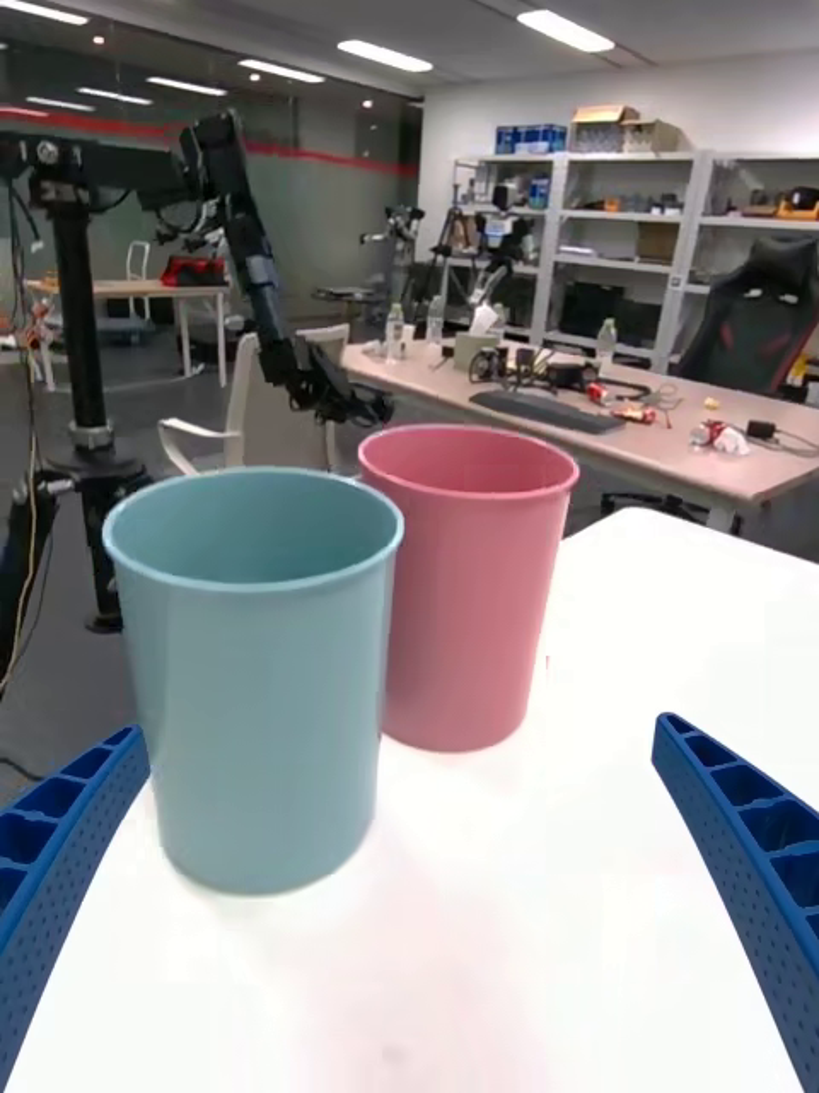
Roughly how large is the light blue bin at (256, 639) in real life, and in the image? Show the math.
Real size ~ 26.7 cm
Edge pixels: (241, 468), (319, 877)
Size in the image = sqrt((319 - 241)**2 + (877 - 468)**2) = 416 px
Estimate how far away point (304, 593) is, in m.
0.316
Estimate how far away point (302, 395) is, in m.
0.736
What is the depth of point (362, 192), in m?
7.482
